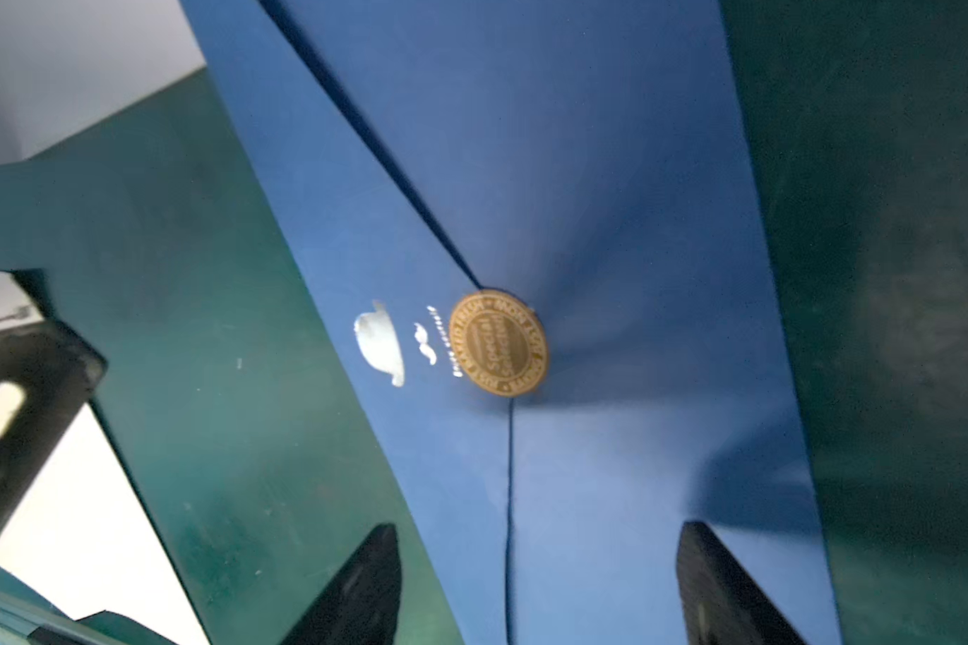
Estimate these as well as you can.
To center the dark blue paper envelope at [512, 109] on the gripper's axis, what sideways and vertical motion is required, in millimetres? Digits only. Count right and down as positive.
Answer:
[-4, -76]
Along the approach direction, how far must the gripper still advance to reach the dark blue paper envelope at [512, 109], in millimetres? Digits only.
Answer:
32
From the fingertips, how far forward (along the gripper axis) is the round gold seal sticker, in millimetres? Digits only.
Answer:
31
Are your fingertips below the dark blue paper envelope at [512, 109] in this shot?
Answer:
yes
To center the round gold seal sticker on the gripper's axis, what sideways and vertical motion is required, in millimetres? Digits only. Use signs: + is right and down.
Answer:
[-8, -27]
